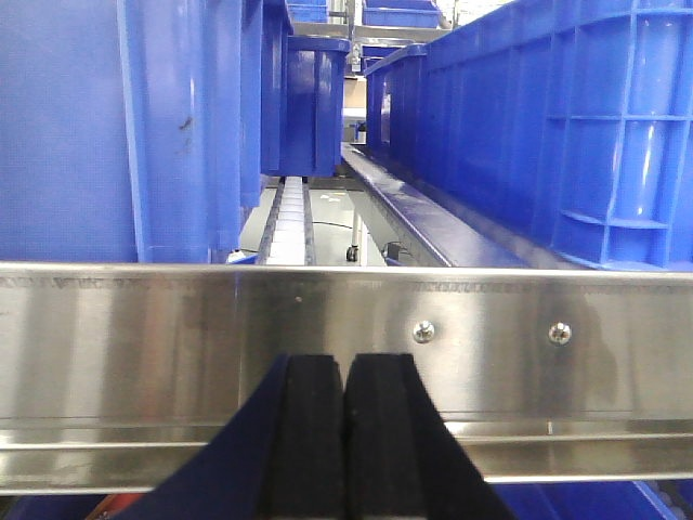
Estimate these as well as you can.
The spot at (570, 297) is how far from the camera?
22.9 cm

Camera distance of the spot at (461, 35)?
49.5 cm

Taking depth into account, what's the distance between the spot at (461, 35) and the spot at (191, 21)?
34.2 cm

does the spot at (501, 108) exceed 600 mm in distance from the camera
No

